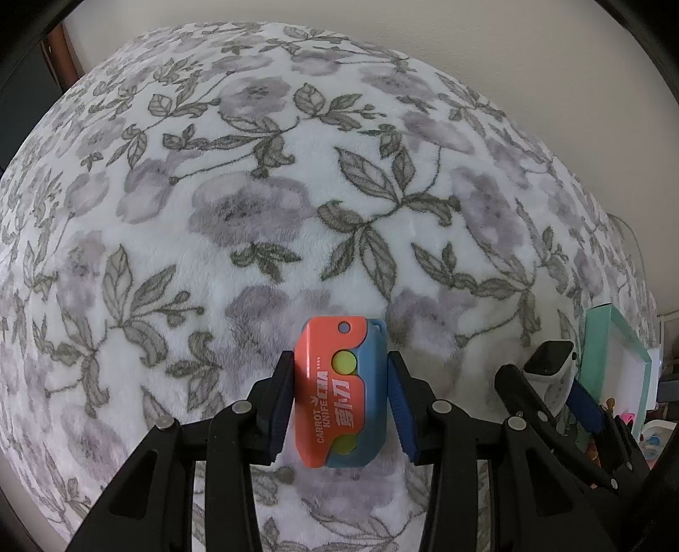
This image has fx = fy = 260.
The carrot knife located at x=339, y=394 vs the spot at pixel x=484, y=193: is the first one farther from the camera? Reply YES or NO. NO.
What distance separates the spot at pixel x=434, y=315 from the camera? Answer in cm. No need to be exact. Approx. 14 cm.
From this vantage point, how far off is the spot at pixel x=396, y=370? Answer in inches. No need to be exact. Approx. 4 in.
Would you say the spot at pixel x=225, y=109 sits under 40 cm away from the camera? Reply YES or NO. YES.
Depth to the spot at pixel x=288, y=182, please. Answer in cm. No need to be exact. Approx. 15 cm.
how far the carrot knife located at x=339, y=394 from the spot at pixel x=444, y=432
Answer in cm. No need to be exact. Approx. 5 cm.
